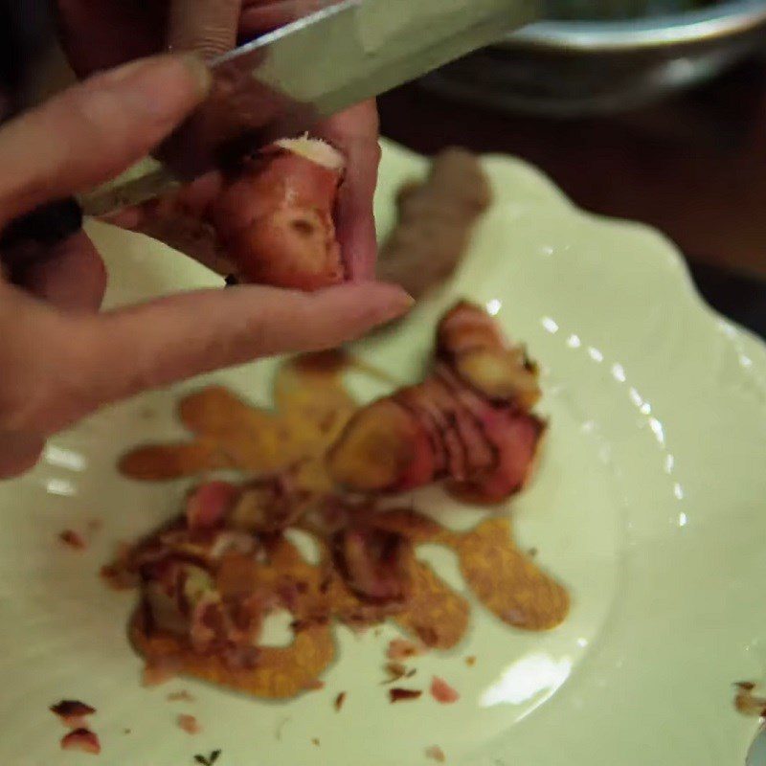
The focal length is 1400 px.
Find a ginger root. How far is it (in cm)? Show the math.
Location: (450, 419)
Endpoints: (345, 486), (534, 366)
Size in the image = √((534 - 345)² + (486 - 366)²) = 224 px
Actual size ≈ 5.4 cm
Depth = focal length · actual size / size in the image = 1400 · 5.4 / 224 = 33.8 cm
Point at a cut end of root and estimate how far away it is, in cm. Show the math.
Location: (314, 151)
Endpoints: (275, 141), (345, 163)
Size in the image = √((345 - 275)² + (163 - 141)²) = 73 px
Actual size ≈ 1.4 cm
Depth = focal length · actual size / size in the image = 1400 · 1.4 / 73 = 26.8 cm
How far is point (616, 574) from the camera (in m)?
0.326
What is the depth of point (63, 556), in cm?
31.7
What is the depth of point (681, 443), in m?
0.346
